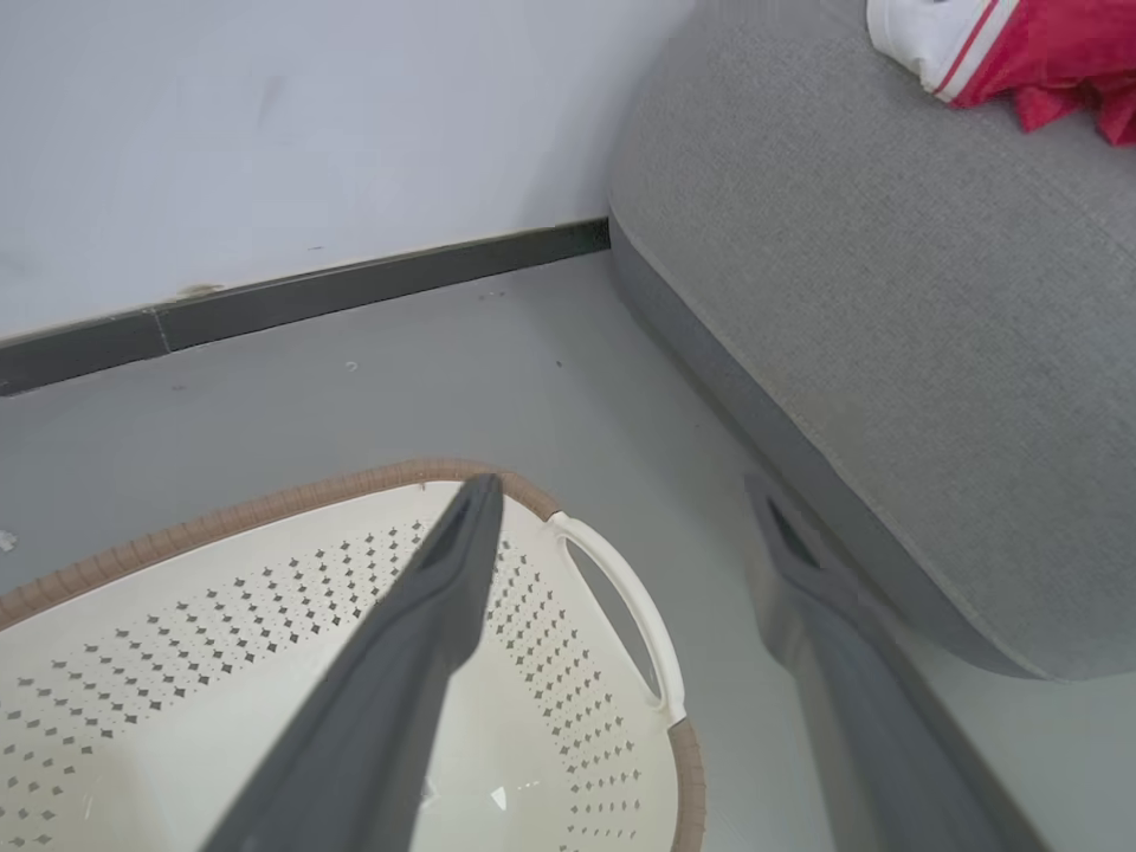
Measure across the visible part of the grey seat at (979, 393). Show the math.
Actual size ≈ 36.3 cm
Edges: (898, 608), (1086, 116)
Size in the image = √((1086 - 898)² + (608 - 116)²) = 527 px
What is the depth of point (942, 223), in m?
0.33
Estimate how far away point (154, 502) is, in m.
0.38
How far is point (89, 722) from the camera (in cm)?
27.1
